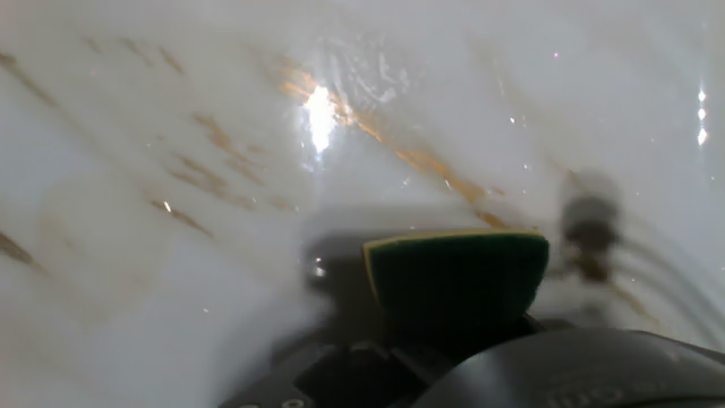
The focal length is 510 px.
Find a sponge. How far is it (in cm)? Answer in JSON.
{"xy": [454, 279], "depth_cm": 15.6}
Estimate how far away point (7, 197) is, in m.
0.213
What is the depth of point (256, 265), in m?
0.221
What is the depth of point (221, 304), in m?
0.220
